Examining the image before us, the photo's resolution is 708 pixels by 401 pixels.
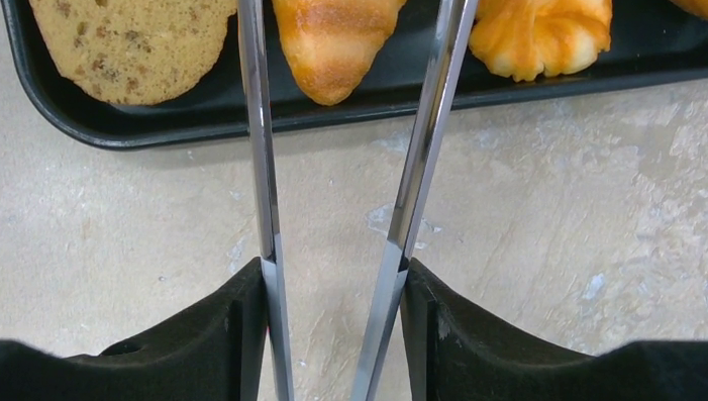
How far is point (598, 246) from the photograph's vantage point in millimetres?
232

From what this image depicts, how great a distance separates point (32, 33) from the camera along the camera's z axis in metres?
0.166

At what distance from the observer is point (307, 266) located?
0.211 m

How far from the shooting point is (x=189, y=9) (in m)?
0.162

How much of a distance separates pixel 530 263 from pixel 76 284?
0.223m

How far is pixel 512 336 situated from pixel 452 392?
0.016 meters

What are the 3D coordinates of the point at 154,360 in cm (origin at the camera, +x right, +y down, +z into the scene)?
(-2.9, 2.3, 6.1)

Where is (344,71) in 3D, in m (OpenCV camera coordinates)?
(-0.004, -0.052, 0.177)

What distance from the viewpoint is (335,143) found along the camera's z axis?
20.8cm

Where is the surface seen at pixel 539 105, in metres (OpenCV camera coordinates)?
(0.093, -0.047, 0.222)

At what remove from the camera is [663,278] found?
0.785 ft

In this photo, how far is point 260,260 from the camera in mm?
139

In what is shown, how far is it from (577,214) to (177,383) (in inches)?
8.67

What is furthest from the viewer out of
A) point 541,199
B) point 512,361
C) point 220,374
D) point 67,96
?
point 541,199

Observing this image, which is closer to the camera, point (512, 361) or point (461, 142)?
point (512, 361)

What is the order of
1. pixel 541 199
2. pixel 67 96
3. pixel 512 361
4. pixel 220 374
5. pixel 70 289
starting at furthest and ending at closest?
pixel 541 199 > pixel 70 289 > pixel 67 96 > pixel 220 374 > pixel 512 361

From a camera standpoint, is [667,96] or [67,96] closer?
[67,96]

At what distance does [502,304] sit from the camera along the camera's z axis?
22.7 centimetres

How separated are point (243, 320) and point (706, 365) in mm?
89

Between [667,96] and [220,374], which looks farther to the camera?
[667,96]

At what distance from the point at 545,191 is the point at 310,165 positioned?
121mm

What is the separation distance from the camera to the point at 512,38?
0.621ft

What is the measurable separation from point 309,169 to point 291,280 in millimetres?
54
